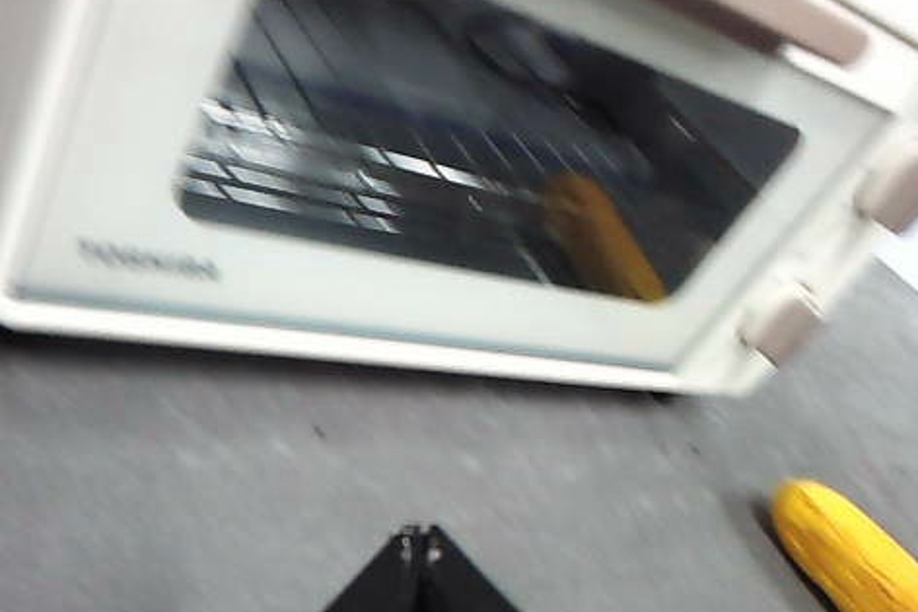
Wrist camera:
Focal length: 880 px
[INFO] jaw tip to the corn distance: 31.7 centimeters
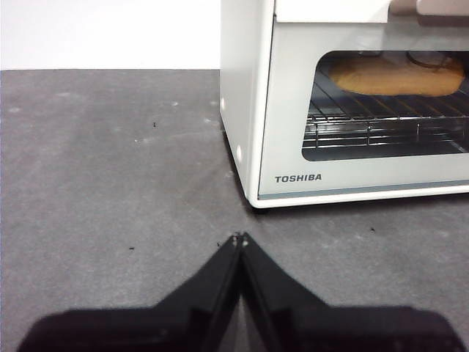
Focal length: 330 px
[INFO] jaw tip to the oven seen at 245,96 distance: 17.4 centimeters
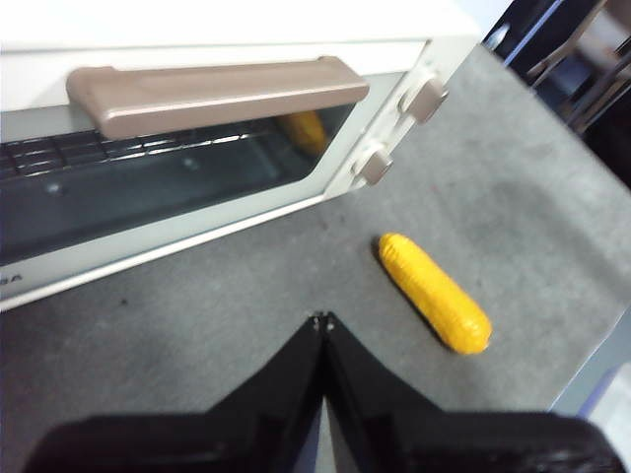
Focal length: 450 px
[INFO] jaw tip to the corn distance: 29.5 centimeters
